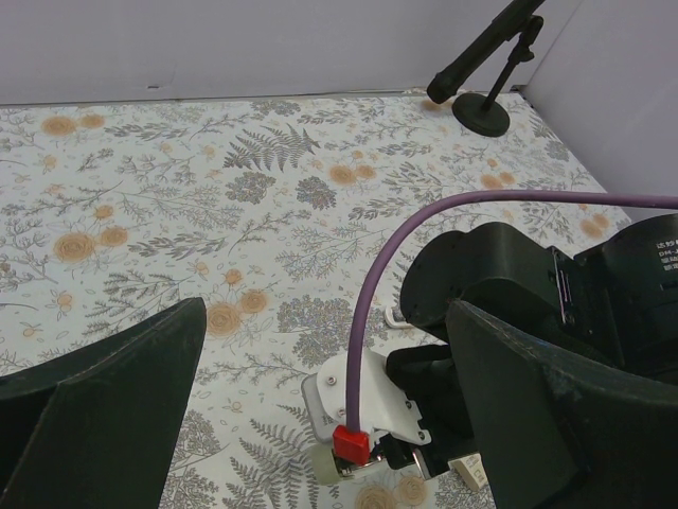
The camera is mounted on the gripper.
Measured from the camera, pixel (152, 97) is 638 mm away.
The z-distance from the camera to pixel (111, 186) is 510 mm.
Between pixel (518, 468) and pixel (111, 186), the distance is 538 mm.
